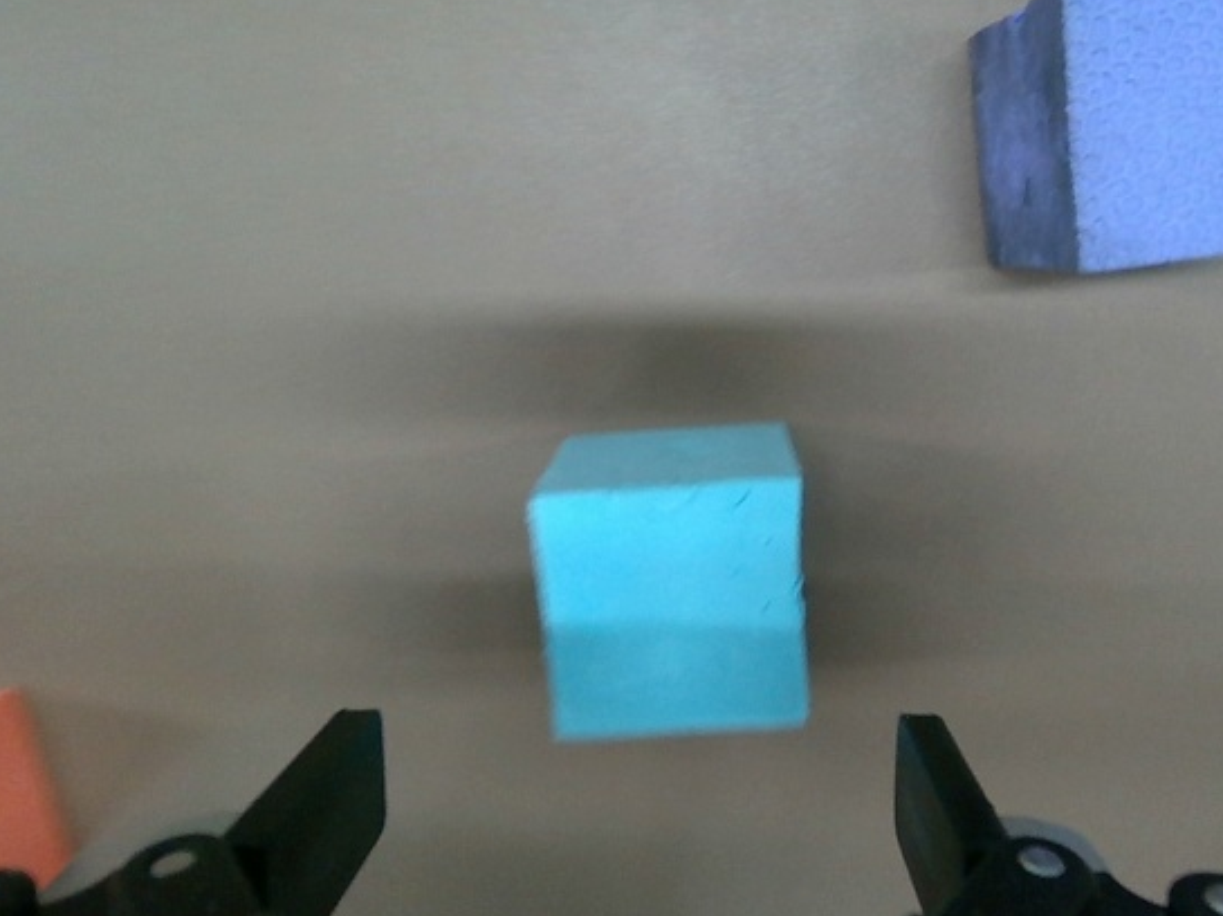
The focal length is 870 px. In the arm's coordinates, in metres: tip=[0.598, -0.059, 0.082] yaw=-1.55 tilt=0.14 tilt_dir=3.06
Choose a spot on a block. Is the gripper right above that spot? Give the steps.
Block: pixel (674, 578)
Where the gripper would land: (654, 644)
Error right in the image ≈ 0.004 m
Error up in the image ≈ 0.017 m
Image right, in the arm's axes = (cos(yaw), sin(yaw)) = (cos(-1.55), sin(-1.55)) = (0.021, -1.000)
Image up, in the arm's axes = (-sin(yaw), cos(yaw)) = (1.000, 0.021)
Move = error right · image right + error up · image up = 0.004 · (0.021, -1.000) + 0.017 · (1.000, 0.021) = (0.017, -0.004) m
Target = tip + move = (0.598, -0.059) + (0.017, -0.004) = (0.615, -0.063) m
Distance to move = √(0.017² + (-0.004)²) = 0.017 m
Lined up (within 0.02 m)? 0.017 < 0.02, so yes
